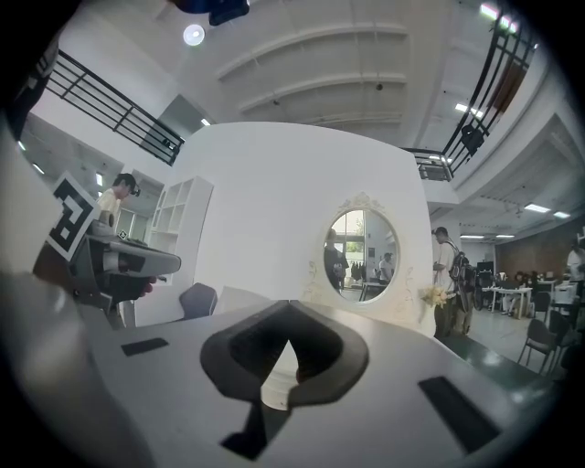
Tell me how much more distant pixel (398, 144) is than pixel (184, 142). I need it in meters. 0.85
Report the depth difference of pixel (174, 149) with respect to pixel (218, 188). I need it in meters. 1.07
Answer this for the image: pixel (273, 199) closer to the camera than pixel (331, 271)? (yes/no) No.
Camera distance of pixel (413, 183)? I need it in meters. 0.73
How far is pixel (413, 183) located from pixel (218, 188)? I need it in meters. 1.77
Pixel (174, 149) from pixel (398, 144), distance? I need it in meters. 6.43
Between pixel (331, 271) and pixel (184, 142), how far is it? I need it in meters. 4.13
